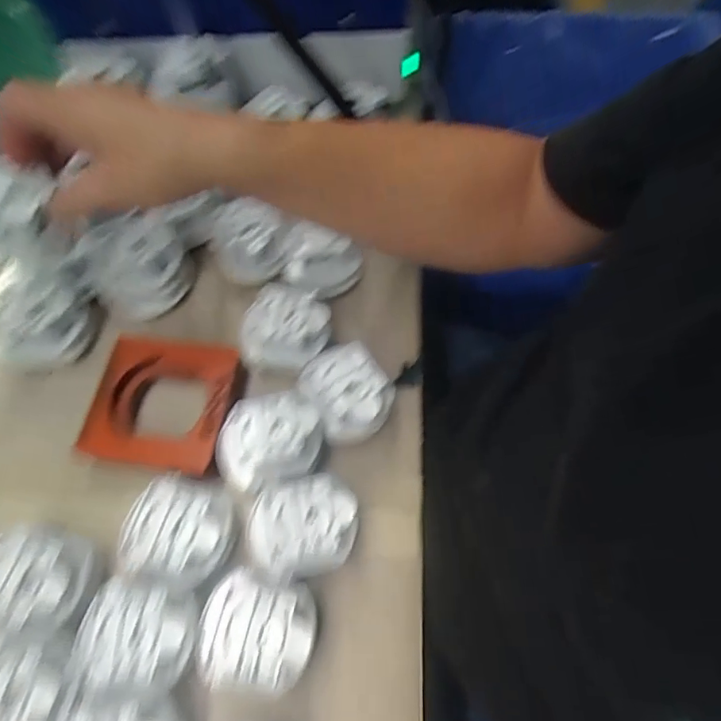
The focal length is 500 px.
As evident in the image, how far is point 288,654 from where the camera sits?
28.2 cm

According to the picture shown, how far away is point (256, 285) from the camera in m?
0.439

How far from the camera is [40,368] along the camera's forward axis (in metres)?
0.395

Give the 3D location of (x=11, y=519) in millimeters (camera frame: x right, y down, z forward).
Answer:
(-248, 113, 357)

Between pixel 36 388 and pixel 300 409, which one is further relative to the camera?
pixel 36 388

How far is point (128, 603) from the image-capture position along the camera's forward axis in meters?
0.295

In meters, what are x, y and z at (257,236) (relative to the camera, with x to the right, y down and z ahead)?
(-0.084, -0.102, 0.412)

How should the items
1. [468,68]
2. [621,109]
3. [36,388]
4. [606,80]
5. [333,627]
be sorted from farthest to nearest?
[606,80] > [468,68] > [36,388] > [333,627] > [621,109]

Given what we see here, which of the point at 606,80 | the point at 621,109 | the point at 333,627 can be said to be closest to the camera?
the point at 621,109

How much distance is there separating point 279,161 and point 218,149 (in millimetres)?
35

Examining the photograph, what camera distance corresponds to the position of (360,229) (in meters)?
0.352

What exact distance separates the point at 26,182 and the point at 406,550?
1.128 ft

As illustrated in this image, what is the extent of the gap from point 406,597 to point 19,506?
0.282 meters

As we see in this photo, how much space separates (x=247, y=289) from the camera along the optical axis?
17.48 inches

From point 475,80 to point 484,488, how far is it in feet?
2.505

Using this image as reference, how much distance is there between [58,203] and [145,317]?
111 millimetres

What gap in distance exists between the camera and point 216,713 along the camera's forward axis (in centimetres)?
30.5

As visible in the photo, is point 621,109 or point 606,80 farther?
point 606,80

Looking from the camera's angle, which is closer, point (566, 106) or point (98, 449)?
point (98, 449)

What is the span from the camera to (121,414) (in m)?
0.376

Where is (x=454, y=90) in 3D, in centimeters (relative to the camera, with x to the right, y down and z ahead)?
(15.2, -43.5, 81.0)

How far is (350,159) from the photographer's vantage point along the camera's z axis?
0.306 meters

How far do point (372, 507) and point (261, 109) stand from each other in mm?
377
